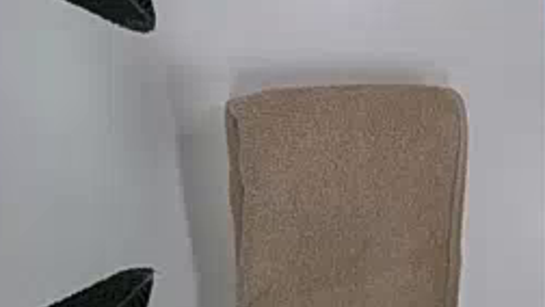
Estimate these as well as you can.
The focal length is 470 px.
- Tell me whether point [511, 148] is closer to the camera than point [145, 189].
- no
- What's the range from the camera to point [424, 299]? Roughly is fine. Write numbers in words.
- thirty-three centimetres
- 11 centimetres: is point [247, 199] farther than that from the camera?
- yes
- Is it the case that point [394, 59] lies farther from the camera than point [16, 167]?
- yes
